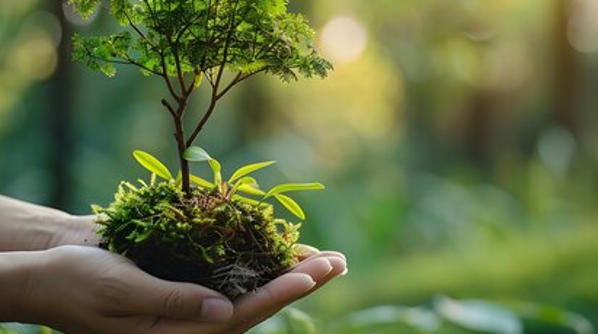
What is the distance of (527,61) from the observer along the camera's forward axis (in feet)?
41.8

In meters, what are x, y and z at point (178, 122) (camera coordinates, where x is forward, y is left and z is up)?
(1.16, 0.17, 0.06)

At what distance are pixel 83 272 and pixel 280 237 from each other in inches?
11.5

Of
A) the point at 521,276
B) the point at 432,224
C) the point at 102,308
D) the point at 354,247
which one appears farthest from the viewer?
the point at 432,224

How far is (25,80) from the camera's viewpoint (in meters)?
10.9

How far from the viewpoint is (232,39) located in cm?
119

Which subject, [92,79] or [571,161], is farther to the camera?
[92,79]

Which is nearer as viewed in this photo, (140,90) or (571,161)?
(571,161)

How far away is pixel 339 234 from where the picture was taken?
209 inches

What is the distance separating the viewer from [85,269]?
1.03m

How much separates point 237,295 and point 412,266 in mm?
3860

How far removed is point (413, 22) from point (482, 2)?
2.02 meters

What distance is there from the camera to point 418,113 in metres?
11.6

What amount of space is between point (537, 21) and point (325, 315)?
7843mm

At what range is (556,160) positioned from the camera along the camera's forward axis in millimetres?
7188

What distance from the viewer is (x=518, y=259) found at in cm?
468

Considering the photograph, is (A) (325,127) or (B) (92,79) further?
(A) (325,127)

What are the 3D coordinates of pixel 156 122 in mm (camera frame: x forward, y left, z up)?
(12114, 2157, 672)

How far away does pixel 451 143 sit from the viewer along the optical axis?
11.2 metres

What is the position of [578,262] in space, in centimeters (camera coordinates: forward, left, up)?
(457, -158, -54)

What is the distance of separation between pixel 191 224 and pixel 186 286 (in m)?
0.12

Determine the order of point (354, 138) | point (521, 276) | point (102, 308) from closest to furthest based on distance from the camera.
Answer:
1. point (102, 308)
2. point (521, 276)
3. point (354, 138)

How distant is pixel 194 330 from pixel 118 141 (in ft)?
33.1
